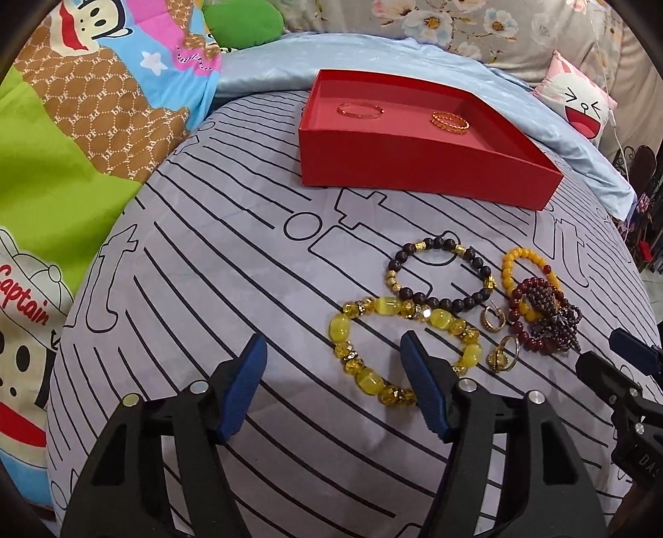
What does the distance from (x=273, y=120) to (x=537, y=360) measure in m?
0.35

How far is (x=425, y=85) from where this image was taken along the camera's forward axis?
0.29 meters

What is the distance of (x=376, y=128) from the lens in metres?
0.26

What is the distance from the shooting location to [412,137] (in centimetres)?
14.8

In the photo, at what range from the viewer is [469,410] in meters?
0.06

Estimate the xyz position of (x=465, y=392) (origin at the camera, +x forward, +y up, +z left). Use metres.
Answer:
(0.067, -0.040, -0.043)

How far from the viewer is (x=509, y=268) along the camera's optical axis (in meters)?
0.15

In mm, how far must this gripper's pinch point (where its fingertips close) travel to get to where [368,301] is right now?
27

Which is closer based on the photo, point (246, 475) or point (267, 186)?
point (246, 475)

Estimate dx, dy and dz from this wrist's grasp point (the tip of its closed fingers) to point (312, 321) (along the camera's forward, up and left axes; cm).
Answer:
(0.0, 0.8, 1.0)

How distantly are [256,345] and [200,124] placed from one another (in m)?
0.33

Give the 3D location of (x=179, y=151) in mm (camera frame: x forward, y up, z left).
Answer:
(235, 137, 177)

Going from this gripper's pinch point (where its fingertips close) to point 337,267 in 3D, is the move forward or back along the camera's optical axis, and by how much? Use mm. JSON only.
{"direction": "forward", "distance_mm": 19}

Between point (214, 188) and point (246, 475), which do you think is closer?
point (246, 475)

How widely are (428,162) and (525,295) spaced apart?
0.384ft

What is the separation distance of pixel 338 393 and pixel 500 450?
9.8cm

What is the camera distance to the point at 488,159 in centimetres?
15.4

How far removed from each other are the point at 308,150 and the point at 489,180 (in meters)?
0.15

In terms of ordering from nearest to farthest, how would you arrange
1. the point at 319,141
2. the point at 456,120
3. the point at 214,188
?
the point at 319,141, the point at 214,188, the point at 456,120

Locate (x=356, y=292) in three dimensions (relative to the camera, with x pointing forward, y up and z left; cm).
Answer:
(14.1, -1.3, -1.4)

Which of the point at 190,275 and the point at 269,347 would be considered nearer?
the point at 269,347

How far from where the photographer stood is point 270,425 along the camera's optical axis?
0.328 ft

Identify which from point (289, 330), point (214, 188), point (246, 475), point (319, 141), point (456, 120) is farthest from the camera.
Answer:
point (456, 120)

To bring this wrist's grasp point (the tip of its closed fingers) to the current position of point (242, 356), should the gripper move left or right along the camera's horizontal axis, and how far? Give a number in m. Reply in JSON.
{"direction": "left", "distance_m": 0.035}

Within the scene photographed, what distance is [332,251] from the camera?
0.513ft

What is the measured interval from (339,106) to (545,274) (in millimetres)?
306

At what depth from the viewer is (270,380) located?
112mm
